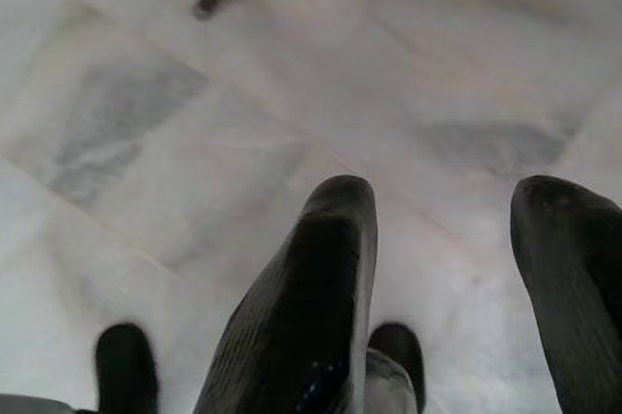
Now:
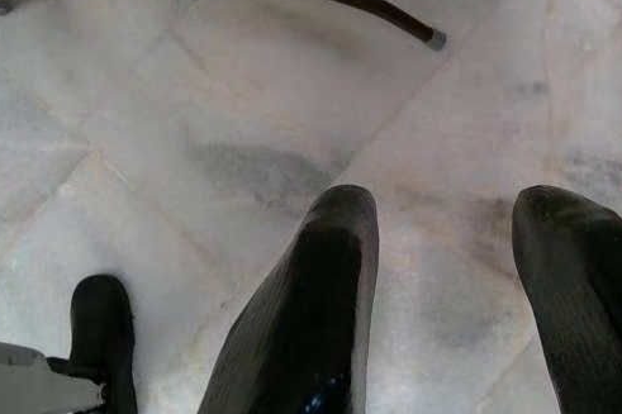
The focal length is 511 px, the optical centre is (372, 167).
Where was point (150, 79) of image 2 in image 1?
[360, 65]
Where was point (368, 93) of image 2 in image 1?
[585, 56]
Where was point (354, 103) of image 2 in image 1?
[572, 68]
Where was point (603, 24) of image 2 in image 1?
out of view
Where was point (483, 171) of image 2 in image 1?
out of view
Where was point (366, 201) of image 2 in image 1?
on the gripper
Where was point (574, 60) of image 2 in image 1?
out of view
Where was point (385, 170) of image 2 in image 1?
[617, 132]
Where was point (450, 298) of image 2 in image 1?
out of view
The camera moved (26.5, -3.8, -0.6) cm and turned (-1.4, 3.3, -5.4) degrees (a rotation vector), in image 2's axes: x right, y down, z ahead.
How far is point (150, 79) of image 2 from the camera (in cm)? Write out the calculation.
Same point in image 1: (360, 65)
Lens distortion: small
Without the rotation = (360, 65) rotated by (1.4, -3.3, 5.4) degrees = (341, 50)
Parallax in x = 341 − 150 = 191 px
Pixels from centre = 341 − 372 = -31 px
Depth = (focal length × move right − pixels from centre × move ahead) / parallax = (511 × 26.5 − (-31) × (-0.6)) / 191 = (13541.5 − 18.6) / 191 = 13522.9 / 191 = 70.8 cm
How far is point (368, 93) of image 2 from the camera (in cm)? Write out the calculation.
Same point in image 1: (585, 56)
Lens distortion: small
Without the rotation = (585, 56) rotated by (1.4, -3.3, 5.4) degrees = (562, 64)
Parallax in x = 562 − 368 = 194 px
Pixels from centre = 562 − 372 = 190 px
Depth = (focal length × move right − pixels from centre × move ahead) / parallax = (511 × 26.5 − 190 × (-0.6)) / 194 = (13541.5 − (-114)) / 194 = 13655.5 / 194 = 70.4 cm
